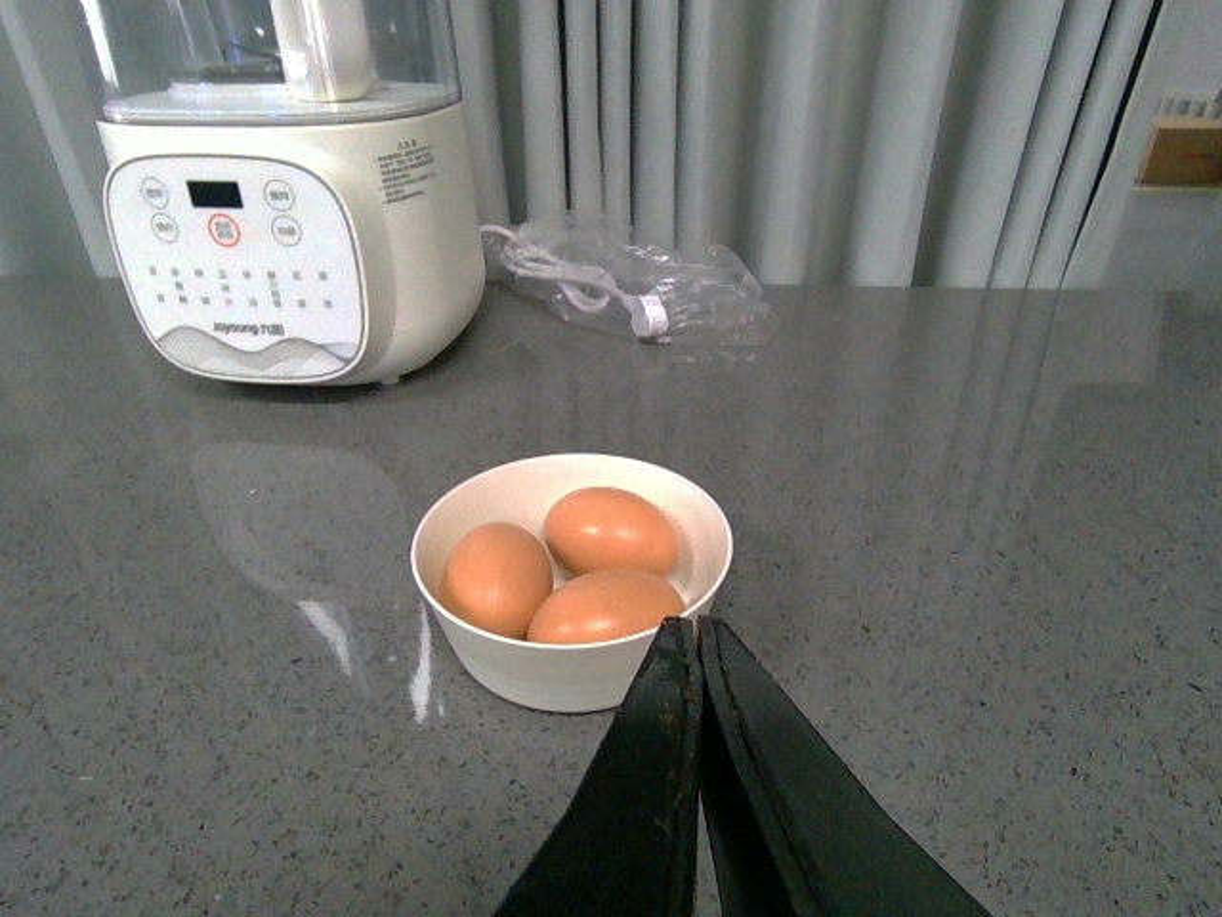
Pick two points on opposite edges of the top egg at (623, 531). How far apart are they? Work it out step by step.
Actual span ~ 5.3 cm
Opposite edges: (544, 530), (674, 532)
Span in the image = sqrt((674 - 544)**2 + (532 - 530)**2) = 130 px
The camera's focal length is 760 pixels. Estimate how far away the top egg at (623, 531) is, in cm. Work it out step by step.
Distance from the camera = focal length * actual span / span in the image = 760 * 5.3 / 130 = 31.0 cm
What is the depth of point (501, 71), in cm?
62.6
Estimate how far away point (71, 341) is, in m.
0.588
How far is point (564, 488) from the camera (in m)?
0.329
